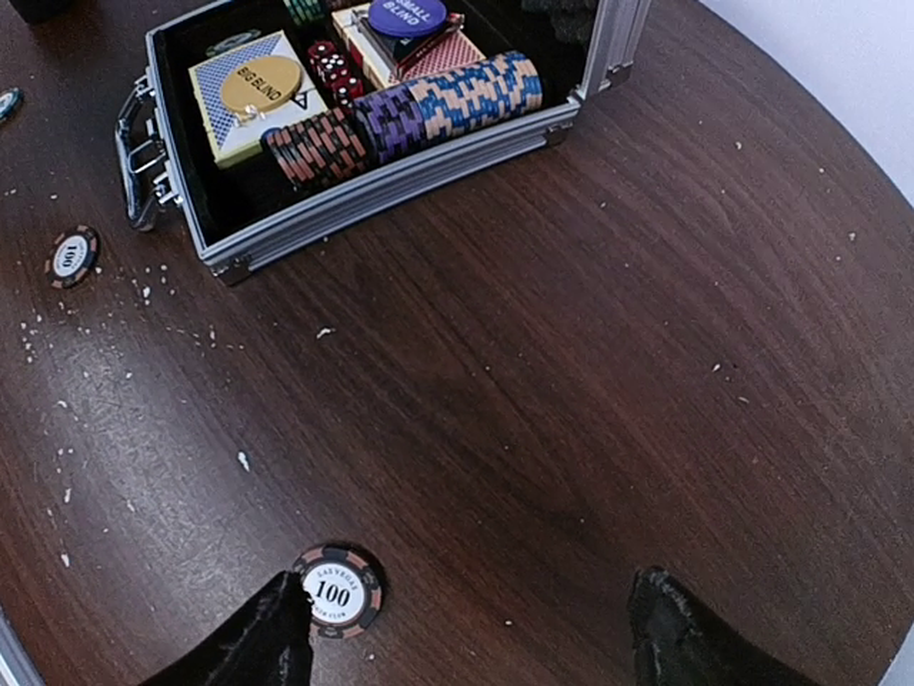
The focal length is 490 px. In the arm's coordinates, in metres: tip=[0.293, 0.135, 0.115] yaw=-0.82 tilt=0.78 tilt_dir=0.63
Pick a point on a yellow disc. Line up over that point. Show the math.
Yellow disc: at (262, 85)
Where the gripper would land: (442, 559)
Error right in the image ≈ -0.102 m
Error up in the image ≈ 0.229 m
Image right, in the arm's axes = (cos(yaw), sin(yaw)) = (cos(-0.82), sin(-0.82)) = (0.682, -0.731)
Image up, in the arm's axes = (-sin(yaw), cos(yaw)) = (0.731, 0.682)
Move = error right × image right + error up × image up = -0.102 × (0.682, -0.731) + 0.229 × (0.731, 0.682) = (0.098, 0.231) m
Goal = tip + move = (0.293, 0.135) + (0.098, 0.231) = (0.391, 0.366) m
Length of the move = √(0.098² + 0.231²) = 0.251 m
Lined up before the move (within 0.02 m)? 0.251 ≥ 0.02, so no
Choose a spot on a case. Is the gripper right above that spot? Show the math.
Case: at (236, 193)
Where the gripper would land: (442, 559)
Error right in the image ≈ -0.108 m
Error up in the image ≈ 0.169 m
Image right, in the arm's axes = (cos(yaw), sin(yaw)) = (cos(-0.82), sin(-0.82)) = (0.682, -0.731)
Image up, in the arm's axes = (-sin(yaw), cos(yaw)) = (0.731, 0.682)
Move = error right × image right + error up × image up = -0.108 × (0.682, -0.731) + 0.169 × (0.731, 0.682) = (0.050, 0.194) m
Goal = tip + move = (0.293, 0.135) + (0.050, 0.194) = (0.343, 0.329) m
Length of the move = √(0.050² + 0.194²) = 0.200 m
Lined up (within 0.02 m)? 0.200 ≥ 0.02, so no
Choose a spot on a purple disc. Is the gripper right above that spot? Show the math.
Purple disc: at (417, 25)
Where the gripper would land: (442, 559)
Error right in the image ≈ -0.019 m
Error up in the image ≈ 0.269 m
Image right, in the arm's axes = (cos(yaw), sin(yaw)) = (cos(-0.82), sin(-0.82)) = (0.682, -0.731)
Image up, in the arm's axes = (-sin(yaw), cos(yaw)) = (0.731, 0.682)
Move = error right × image right + error up × image up = -0.019 × (0.682, -0.731) + 0.269 × (0.731, 0.682) = (0.184, 0.197) m
Goal = tip + move = (0.293, 0.135) + (0.184, 0.197) = (0.477, 0.332) m
Length of the move = √(0.184² + 0.197²) = 0.270 m
Lined up (within 0.02 m)? 0.270 ≥ 0.02, so no
